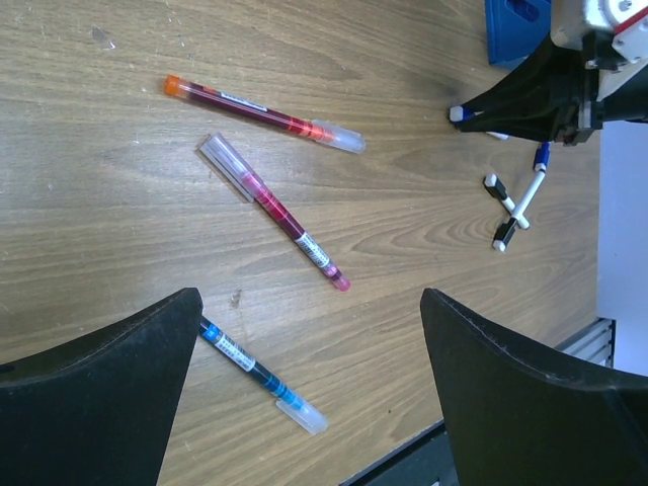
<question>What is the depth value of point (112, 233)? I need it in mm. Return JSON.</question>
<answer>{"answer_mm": 198}</answer>
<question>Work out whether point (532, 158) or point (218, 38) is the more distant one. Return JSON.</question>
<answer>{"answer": "point (532, 158)"}</answer>
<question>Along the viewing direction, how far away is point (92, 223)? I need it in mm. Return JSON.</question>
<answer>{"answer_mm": 192}</answer>
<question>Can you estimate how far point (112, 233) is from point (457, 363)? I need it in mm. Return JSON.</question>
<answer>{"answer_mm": 173}</answer>
